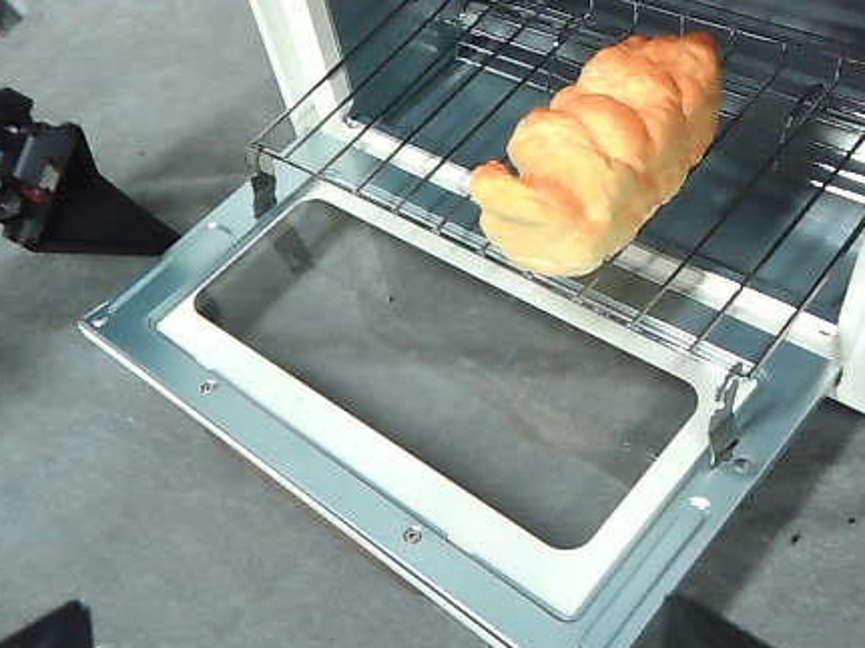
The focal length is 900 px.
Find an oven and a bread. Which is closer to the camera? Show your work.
Oven: pixel (538, 442), depth ≈ 40.1 cm
Bread: pixel (619, 141), depth ≈ 32.5 cm
Comparison: 32.5 < 40.1
Answer: bread
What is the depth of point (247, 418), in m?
0.401
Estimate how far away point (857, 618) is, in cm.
32.8
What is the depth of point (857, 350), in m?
0.326
